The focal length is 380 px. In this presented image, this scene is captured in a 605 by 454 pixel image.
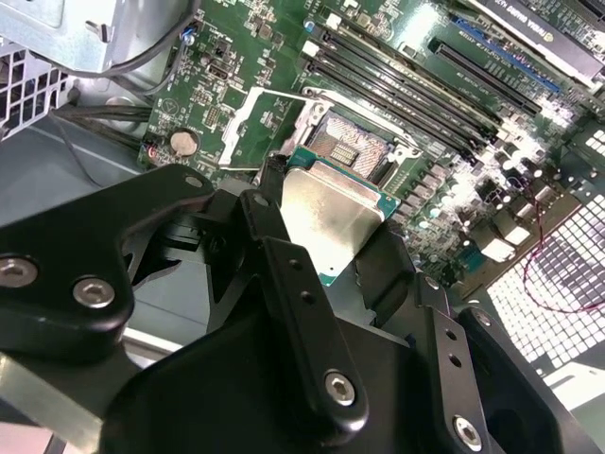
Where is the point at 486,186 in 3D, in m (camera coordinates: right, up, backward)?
(0.152, 0.031, -0.305)

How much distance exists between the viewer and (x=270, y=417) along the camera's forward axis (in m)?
0.062

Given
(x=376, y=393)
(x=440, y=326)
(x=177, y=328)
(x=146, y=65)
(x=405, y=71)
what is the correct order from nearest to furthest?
(x=376, y=393), (x=440, y=326), (x=177, y=328), (x=405, y=71), (x=146, y=65)

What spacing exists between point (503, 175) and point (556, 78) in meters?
0.117

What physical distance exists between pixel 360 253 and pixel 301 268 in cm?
7.1

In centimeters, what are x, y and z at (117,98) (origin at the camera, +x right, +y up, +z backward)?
(-14.3, 9.8, -29.0)

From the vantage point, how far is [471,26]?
8.85 inches

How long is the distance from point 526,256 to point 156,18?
1.082ft

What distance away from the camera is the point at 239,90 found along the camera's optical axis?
26.7 cm

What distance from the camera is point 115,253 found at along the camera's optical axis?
72mm

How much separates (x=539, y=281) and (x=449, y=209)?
86mm

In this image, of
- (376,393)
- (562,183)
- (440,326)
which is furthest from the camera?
(562,183)

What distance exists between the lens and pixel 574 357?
0.233m

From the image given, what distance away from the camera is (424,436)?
69 millimetres

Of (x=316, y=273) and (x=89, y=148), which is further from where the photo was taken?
(x=89, y=148)

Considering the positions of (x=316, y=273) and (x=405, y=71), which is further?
(x=405, y=71)

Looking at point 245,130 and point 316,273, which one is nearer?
point 316,273

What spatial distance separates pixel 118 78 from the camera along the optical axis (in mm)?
279

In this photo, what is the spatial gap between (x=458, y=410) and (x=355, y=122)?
0.764 feet

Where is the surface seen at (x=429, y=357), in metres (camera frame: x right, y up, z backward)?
(0.029, -0.031, -0.085)

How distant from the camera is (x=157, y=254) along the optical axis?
10.4 cm

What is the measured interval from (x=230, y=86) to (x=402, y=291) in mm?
203

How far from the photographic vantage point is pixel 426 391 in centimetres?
7.7
